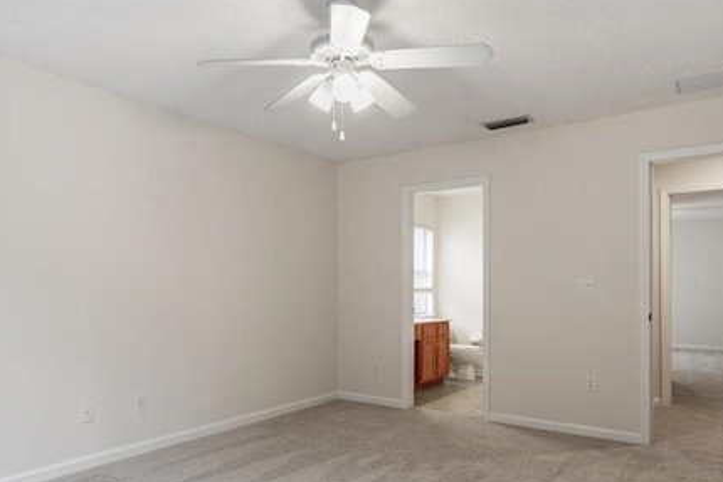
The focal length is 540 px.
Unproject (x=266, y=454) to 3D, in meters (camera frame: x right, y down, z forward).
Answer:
(-0.65, 1.46, 3.55)

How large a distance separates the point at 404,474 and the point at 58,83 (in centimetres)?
319

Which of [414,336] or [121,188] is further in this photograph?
[414,336]

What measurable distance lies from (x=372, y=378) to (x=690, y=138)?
3.26m

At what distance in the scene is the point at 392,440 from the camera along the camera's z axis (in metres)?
3.94

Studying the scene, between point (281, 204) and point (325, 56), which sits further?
point (281, 204)

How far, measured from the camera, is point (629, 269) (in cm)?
419

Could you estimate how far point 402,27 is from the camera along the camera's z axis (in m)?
2.79

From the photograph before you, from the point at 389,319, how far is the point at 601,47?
3.00 m

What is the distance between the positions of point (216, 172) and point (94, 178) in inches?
41.8

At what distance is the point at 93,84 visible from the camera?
344 centimetres

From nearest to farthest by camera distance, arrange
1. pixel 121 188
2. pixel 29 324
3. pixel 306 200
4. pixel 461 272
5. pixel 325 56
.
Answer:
pixel 325 56
pixel 29 324
pixel 121 188
pixel 306 200
pixel 461 272

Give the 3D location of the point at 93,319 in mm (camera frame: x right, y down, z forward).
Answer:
(-1741, 511, 3350)

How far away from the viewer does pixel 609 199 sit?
4.31 metres

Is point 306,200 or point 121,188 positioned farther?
point 306,200

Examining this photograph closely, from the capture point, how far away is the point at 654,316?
5.29 meters

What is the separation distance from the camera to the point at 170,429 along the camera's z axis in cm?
376

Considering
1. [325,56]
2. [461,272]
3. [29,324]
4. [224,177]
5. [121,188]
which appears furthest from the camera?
[461,272]

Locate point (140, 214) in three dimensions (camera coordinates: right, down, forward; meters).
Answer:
(-1.56, -0.19, 3.71)

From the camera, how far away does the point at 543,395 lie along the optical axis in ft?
14.6

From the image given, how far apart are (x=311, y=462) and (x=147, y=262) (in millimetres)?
1785

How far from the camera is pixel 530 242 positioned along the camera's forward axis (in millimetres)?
4612

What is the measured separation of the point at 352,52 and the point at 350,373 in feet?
12.2
